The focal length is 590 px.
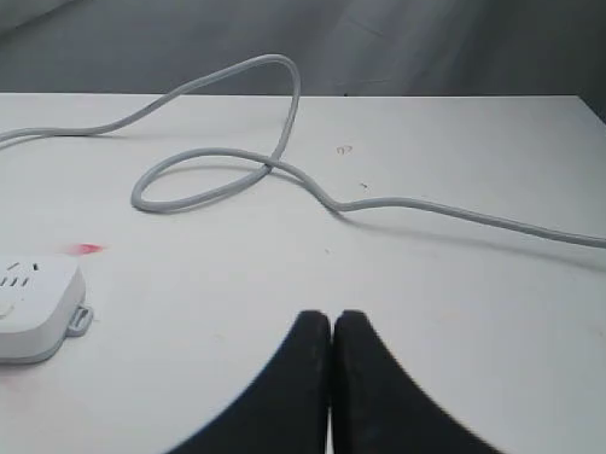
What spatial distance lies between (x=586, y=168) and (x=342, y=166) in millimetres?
220

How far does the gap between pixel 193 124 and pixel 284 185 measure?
15.5 centimetres

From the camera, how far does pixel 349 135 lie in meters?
0.590

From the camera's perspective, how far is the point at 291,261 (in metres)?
0.422

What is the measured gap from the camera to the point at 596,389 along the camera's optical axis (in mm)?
327

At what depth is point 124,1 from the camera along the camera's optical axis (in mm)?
874

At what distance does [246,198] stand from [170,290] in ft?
0.400

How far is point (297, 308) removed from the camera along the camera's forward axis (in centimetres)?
38.2

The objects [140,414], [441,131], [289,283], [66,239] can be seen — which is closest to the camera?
[140,414]

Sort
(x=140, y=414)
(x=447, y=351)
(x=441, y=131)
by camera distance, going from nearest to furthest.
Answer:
(x=140, y=414) → (x=447, y=351) → (x=441, y=131)

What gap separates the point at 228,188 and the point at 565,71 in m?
0.688

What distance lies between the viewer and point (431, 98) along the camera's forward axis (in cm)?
66.8

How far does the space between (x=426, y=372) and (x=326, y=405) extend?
253 mm

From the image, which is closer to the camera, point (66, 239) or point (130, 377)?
point (130, 377)

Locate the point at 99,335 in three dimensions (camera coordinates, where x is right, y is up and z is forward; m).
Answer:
(-0.122, -0.065, 0.364)

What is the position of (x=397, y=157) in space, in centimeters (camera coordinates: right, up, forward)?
(8.8, 6.5, 55.1)

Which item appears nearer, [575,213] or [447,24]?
[575,213]

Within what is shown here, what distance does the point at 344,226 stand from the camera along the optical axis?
1.503 ft

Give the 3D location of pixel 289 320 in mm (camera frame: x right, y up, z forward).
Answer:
(-9, -58, 373)

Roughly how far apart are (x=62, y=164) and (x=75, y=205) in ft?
0.249

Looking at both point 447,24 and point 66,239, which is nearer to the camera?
point 66,239

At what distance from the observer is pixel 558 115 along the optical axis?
629 mm

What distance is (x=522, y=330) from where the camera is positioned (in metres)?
0.366
